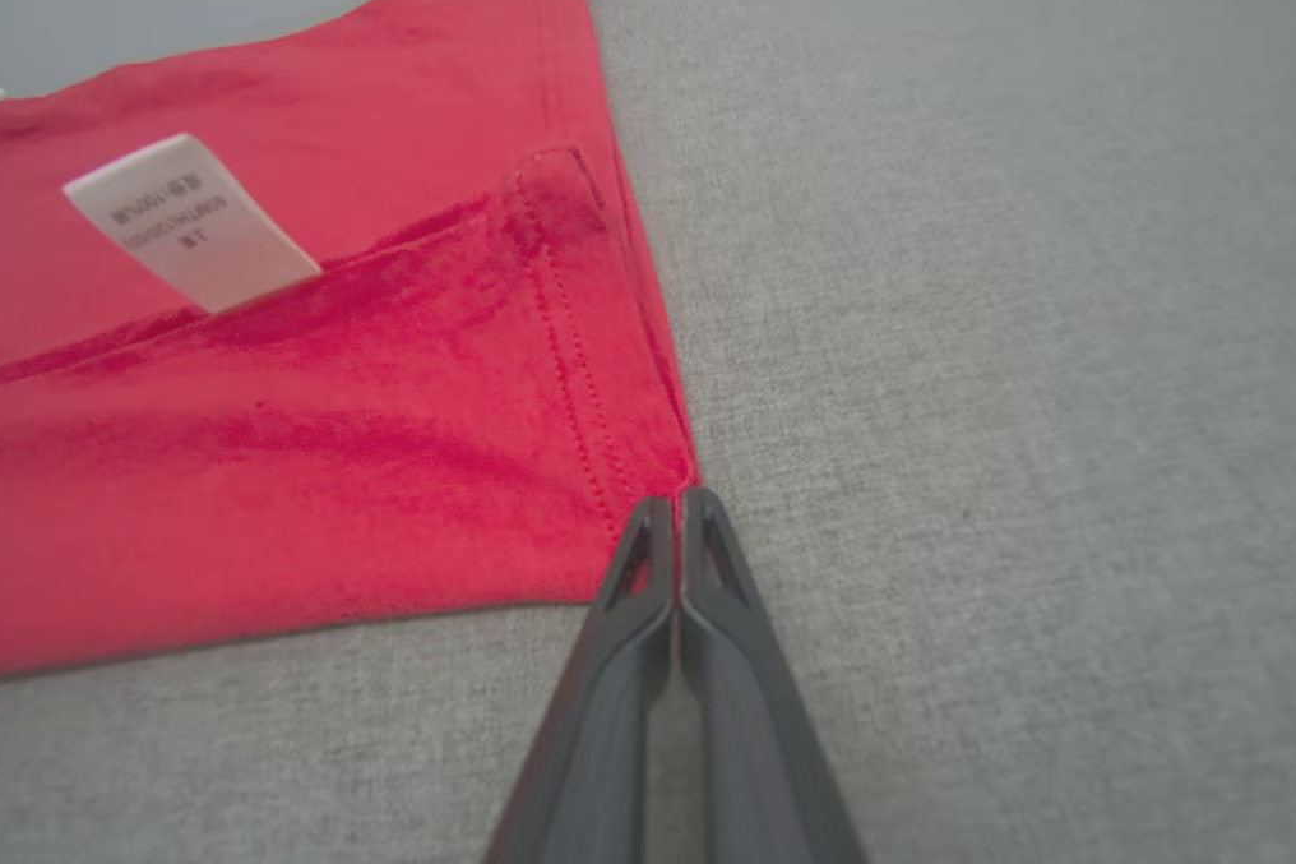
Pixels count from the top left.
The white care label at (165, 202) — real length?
Probably 0.034 m.
